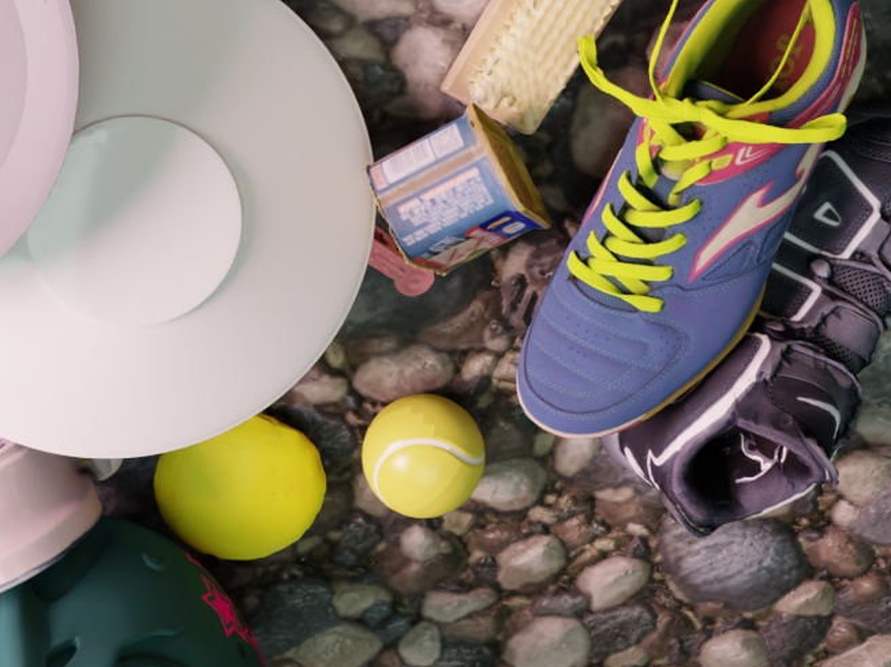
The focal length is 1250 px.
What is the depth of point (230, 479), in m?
0.665
